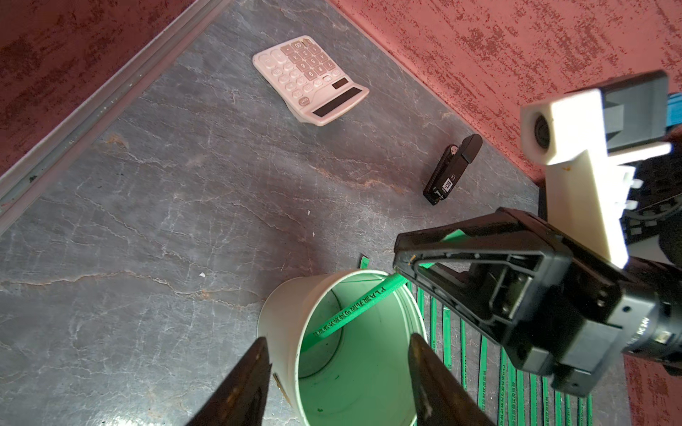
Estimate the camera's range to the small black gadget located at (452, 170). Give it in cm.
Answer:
The depth is 42.2 cm.
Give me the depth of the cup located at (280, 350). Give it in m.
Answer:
It's roughly 0.165 m from the lens.
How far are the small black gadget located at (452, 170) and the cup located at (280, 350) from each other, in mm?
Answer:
My estimate is 386 mm.
